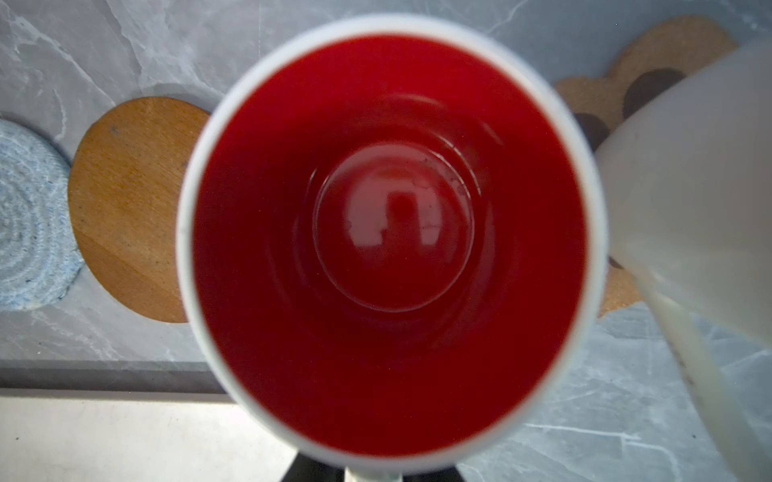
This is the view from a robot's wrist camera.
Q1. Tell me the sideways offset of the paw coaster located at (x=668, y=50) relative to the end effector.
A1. Right 12.6cm.

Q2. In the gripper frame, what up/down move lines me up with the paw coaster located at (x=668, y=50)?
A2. Up 10.1cm.

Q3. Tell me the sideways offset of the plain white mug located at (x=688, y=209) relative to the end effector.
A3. Right 7.6cm.

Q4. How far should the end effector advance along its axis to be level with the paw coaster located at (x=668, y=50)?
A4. 7.3cm.

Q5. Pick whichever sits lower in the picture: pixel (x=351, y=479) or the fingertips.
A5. Pixel (x=351, y=479).

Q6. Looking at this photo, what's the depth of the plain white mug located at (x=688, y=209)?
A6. 6.5cm.

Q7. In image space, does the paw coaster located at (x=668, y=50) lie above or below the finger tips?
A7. Above.

